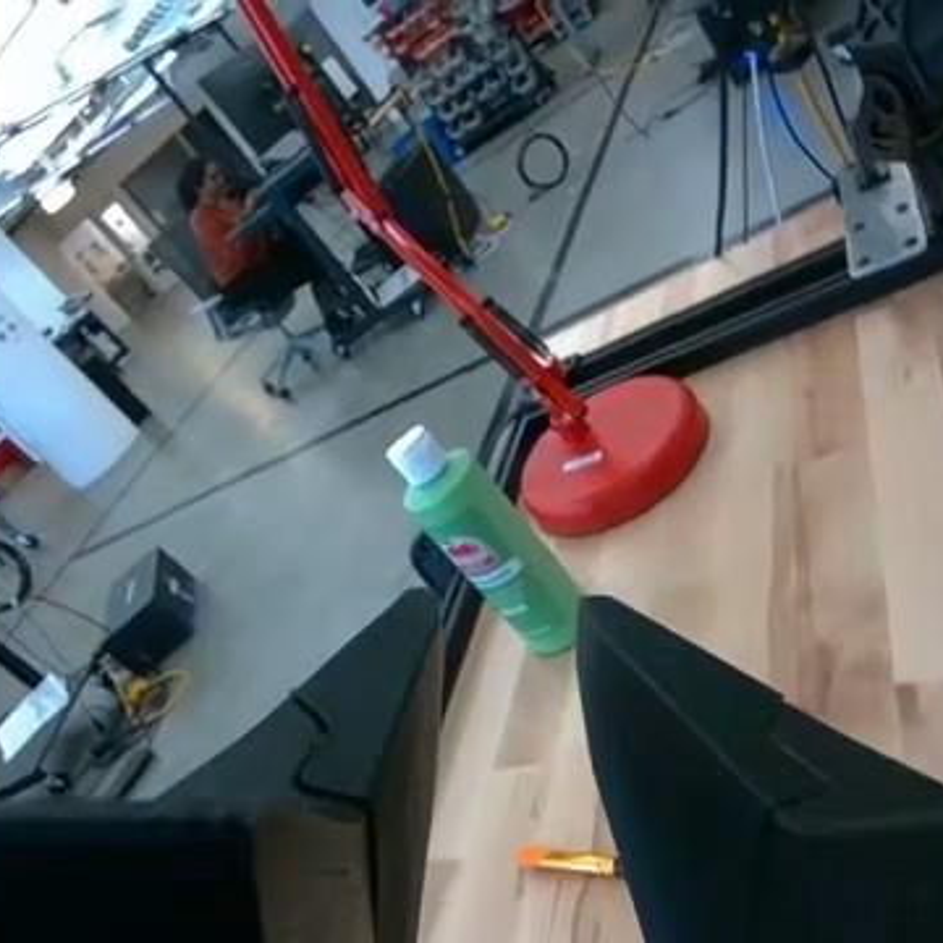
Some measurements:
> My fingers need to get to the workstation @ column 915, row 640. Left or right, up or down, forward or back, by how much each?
207 mm right / 142 mm down / 236 mm forward
